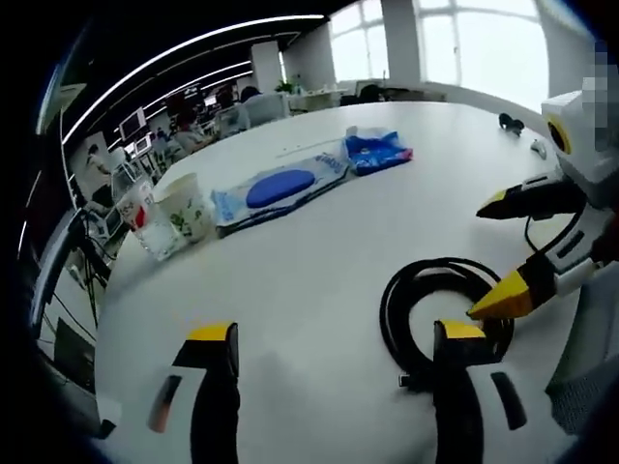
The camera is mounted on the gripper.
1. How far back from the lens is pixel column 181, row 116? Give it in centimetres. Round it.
150 cm
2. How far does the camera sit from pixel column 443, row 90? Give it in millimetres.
1786 mm
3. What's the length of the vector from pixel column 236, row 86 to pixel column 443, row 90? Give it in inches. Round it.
200 in
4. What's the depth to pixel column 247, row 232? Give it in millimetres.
246 mm
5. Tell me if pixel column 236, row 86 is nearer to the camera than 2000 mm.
no
